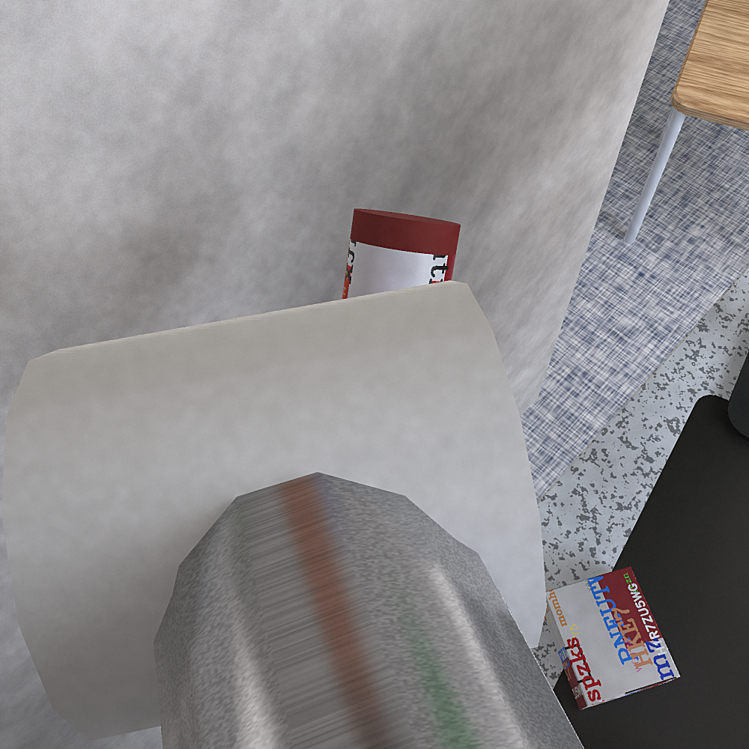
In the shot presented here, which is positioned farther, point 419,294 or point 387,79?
point 387,79

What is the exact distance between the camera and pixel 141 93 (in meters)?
0.418

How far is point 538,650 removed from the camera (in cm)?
60.0

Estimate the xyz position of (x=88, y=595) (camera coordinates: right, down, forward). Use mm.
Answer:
(-63, 49, 167)

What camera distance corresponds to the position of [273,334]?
19.6 cm

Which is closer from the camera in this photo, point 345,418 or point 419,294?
point 345,418

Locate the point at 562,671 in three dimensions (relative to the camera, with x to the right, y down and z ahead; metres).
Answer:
(0.146, 0.231, 0.591)

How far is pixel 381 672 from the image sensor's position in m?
0.132

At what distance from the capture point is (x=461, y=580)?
6.24 inches

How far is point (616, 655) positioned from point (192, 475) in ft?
1.617

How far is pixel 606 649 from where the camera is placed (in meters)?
0.572

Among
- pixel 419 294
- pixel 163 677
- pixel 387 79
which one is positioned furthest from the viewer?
pixel 387 79

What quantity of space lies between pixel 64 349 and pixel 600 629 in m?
0.488

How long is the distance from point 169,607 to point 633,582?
506mm

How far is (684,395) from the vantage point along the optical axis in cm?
70.6

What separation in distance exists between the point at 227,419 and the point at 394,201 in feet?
1.816

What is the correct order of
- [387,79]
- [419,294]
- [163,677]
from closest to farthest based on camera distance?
[163,677], [419,294], [387,79]

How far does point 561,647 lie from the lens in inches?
22.95

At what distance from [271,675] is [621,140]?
108.4 cm

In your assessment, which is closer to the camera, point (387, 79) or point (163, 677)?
point (163, 677)

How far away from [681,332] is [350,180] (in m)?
1.443

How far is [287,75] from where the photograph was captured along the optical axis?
49.4 cm

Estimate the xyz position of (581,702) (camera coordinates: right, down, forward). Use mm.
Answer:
(154, 244, 566)
